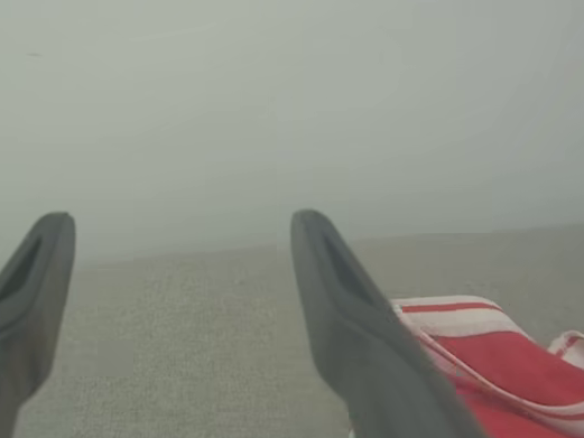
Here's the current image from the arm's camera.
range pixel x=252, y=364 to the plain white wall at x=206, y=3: 35.3 centimetres
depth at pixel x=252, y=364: 33.3 centimetres
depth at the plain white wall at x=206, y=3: 51.6 centimetres
